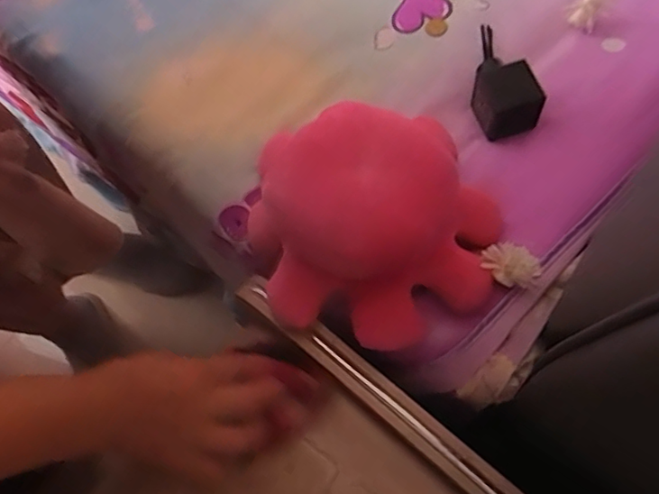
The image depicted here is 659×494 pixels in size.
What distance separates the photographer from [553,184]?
47.3 centimetres

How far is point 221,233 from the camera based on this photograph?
507 millimetres

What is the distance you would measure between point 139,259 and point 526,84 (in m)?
0.679

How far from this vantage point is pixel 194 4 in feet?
1.837

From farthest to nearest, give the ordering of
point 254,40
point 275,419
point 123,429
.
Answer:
point 254,40 → point 275,419 → point 123,429

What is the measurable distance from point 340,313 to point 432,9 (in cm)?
32.2

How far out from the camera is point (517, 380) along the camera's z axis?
0.404 metres

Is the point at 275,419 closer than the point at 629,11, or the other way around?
the point at 275,419

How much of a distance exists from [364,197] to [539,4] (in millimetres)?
336

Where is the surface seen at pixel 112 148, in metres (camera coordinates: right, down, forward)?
(-0.224, -0.102, 0.566)

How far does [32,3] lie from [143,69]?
6.38 inches

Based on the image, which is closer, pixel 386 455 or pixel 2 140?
pixel 2 140

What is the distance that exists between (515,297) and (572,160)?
152 millimetres

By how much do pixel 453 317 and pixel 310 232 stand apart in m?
0.127

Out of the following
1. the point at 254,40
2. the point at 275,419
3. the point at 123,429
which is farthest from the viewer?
the point at 254,40

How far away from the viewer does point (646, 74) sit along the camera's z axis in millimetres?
519

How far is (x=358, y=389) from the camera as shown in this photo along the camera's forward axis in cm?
42.6

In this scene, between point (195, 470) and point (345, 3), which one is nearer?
point (195, 470)

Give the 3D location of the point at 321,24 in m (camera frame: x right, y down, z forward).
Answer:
(-0.008, -0.219, 0.553)

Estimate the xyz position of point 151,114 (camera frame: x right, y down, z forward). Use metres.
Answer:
(-0.167, -0.124, 0.517)

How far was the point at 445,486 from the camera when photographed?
41.8 centimetres

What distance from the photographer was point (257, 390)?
409mm

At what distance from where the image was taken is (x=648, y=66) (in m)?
0.523
